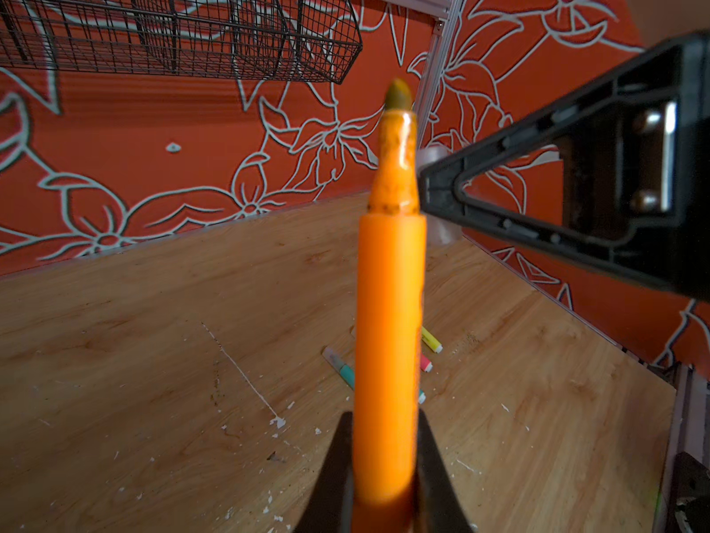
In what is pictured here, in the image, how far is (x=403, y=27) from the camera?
0.617 m

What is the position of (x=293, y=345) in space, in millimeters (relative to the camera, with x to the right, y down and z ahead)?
(-83, 102, 428)

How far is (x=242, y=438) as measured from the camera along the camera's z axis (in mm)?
337

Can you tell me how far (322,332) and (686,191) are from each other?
0.414 meters

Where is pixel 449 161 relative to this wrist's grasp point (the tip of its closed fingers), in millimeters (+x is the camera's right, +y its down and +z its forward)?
(27, -82, 7)

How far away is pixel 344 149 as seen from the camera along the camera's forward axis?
70.9 cm

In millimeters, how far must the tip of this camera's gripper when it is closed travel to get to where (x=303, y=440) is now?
288

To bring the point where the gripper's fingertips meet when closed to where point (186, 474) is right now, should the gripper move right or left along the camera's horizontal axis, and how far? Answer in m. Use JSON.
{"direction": "left", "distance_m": 0.168}

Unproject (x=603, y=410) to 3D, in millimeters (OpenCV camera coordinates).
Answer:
(371, 200, 424)

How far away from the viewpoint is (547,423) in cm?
39.7

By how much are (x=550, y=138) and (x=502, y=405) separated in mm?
411

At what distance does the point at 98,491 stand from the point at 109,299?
9.03 inches

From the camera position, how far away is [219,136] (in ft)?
1.726

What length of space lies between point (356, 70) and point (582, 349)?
663 mm

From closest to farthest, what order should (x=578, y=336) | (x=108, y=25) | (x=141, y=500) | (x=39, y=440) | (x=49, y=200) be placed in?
(x=141, y=500)
(x=39, y=440)
(x=108, y=25)
(x=49, y=200)
(x=578, y=336)

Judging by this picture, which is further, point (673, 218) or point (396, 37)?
point (396, 37)

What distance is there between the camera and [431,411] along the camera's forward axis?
0.389 metres

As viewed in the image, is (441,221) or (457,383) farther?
(457,383)

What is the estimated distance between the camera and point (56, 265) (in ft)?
1.539

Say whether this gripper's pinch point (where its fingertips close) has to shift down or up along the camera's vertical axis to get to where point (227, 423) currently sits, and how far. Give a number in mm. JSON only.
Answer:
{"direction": "down", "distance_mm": 113}

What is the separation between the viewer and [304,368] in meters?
0.405

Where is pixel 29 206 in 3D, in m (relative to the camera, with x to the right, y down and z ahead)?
(-0.436, -0.076, 0.433)

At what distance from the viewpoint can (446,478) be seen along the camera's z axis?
0.072m

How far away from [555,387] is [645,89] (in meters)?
0.481

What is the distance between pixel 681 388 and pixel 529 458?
1.206 feet

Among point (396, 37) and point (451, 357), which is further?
point (396, 37)

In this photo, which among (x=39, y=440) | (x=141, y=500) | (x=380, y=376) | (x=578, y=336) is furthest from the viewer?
(x=578, y=336)
